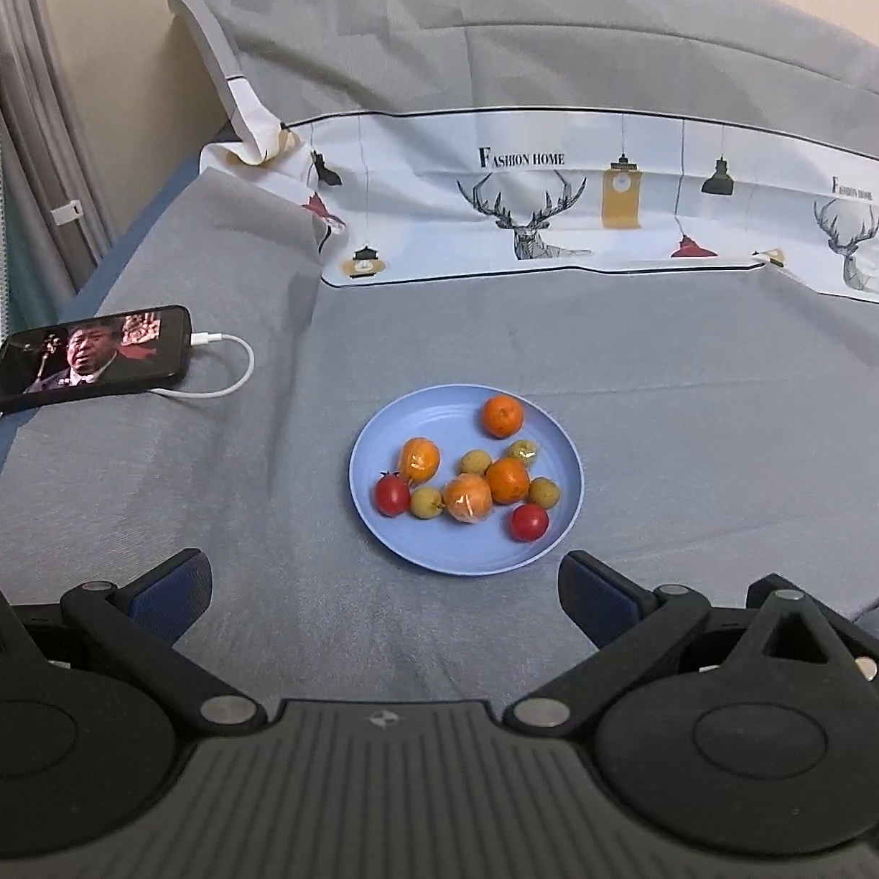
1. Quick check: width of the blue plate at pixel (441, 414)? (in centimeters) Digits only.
19.7
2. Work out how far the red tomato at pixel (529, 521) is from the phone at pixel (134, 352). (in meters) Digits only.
0.321
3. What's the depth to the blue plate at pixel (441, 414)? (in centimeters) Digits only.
50.1
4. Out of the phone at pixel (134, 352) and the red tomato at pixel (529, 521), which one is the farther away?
red tomato
